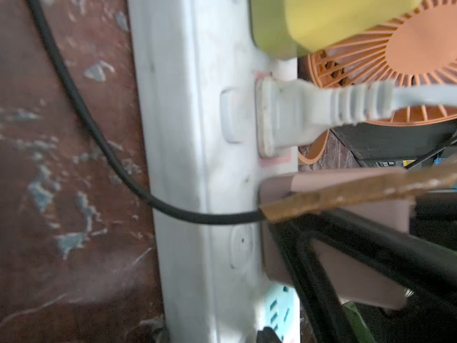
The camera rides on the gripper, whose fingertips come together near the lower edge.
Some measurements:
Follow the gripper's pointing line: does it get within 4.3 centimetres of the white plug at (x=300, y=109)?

no

